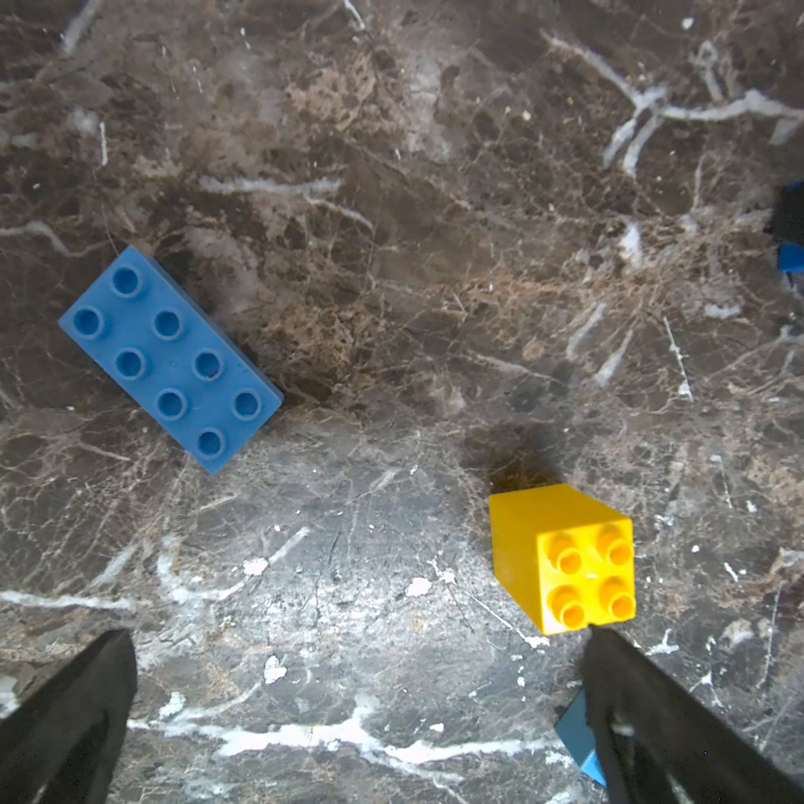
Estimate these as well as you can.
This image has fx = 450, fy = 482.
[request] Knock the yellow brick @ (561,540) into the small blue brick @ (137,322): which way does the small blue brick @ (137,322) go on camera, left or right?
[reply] left
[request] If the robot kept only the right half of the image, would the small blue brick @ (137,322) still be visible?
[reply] no
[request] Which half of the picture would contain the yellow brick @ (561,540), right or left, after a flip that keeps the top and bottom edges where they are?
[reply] left
